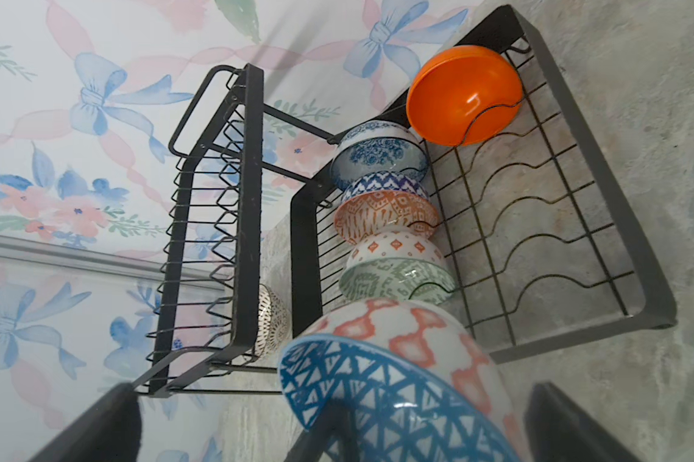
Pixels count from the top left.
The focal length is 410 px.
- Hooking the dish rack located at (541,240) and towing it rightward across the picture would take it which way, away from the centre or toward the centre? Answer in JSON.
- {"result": "away from the centre"}
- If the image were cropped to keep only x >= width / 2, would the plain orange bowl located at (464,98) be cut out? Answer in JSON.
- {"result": "no"}
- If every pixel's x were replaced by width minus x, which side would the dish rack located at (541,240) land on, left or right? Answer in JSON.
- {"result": "left"}
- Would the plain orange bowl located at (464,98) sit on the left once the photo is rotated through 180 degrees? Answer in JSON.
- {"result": "yes"}
